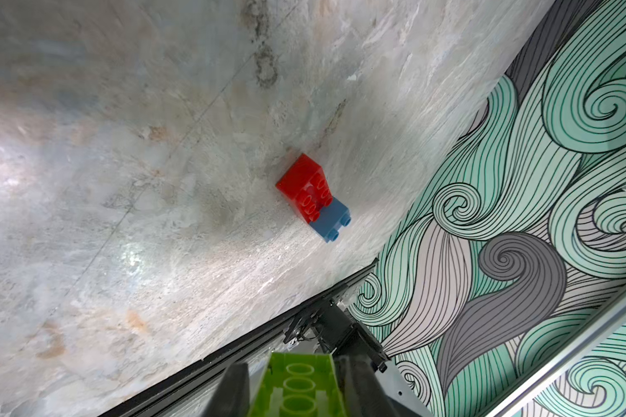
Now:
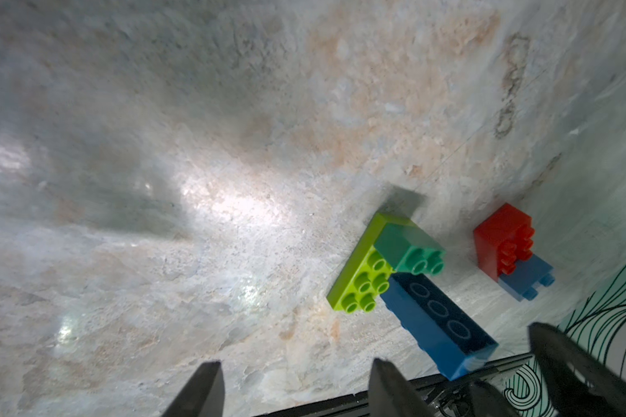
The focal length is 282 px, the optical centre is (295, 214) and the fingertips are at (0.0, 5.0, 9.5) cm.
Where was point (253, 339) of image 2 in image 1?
out of view
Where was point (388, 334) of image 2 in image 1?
[217, 299]
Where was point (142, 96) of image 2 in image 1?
out of view
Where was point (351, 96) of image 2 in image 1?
out of view
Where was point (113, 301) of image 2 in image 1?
out of view
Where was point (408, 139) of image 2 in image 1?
[120, 93]
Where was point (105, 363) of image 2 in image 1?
out of view
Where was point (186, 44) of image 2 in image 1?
out of view
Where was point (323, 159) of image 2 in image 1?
out of view
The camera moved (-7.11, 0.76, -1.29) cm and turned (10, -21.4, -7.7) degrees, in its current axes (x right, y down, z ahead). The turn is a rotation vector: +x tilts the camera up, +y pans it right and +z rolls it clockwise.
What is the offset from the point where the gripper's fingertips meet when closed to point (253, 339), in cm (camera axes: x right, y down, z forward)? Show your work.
Match in image 1: out of view, so can't triangulate
Depth by eye ≈ 17.3 cm
Right of the camera ≈ -2.5 cm
Down from the camera ≈ 7.2 cm
From the fingertips = (right, down, depth) - fingertips = (-2.5, 7.2, 17.3) - (0.0, 5.0, 9.5) = (-2.5, 2.2, 7.8) cm
Between the fingers? no
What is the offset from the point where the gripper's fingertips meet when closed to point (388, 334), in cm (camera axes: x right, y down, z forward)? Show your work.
Match in image 1: (217, 299)
Lens distortion: small
Corrected for the turn = (217, 299) rotated by (-10, 21.4, 7.7) degrees = (308, 347)
Disparity in x = 308 - 388 = -80 px
Pixels from centre = 308 - 295 = 13 px
Depth = (focal length * move right - pixels from centre * move ahead) / disparity = (282 * (-7.11) - 13 * (-1.29)) / (-80) = (-2005.02 - (-16.77)) / (-80) = -1988.25 / (-80) = 24.9 cm
Right of the camera ≈ 8.2 cm
Down from the camera ≈ 9.9 cm
From the fingertips = (right, down, depth) - fingertips = (8.2, 9.9, 24.9) - (0.0, 5.0, 9.5) = (8.2, 4.9, 15.4) cm
Between the fingers? no
